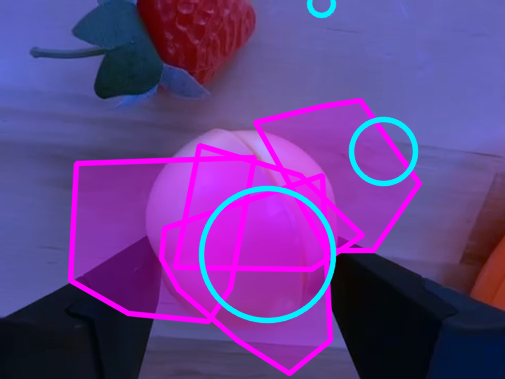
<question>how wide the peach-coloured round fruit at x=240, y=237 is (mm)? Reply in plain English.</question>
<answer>roughly 49 mm</answer>
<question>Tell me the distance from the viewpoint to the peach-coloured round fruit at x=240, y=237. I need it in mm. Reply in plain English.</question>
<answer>80 mm, roughly.</answer>
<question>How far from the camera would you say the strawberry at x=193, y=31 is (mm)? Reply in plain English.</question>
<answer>It's about 73 mm away.</answer>
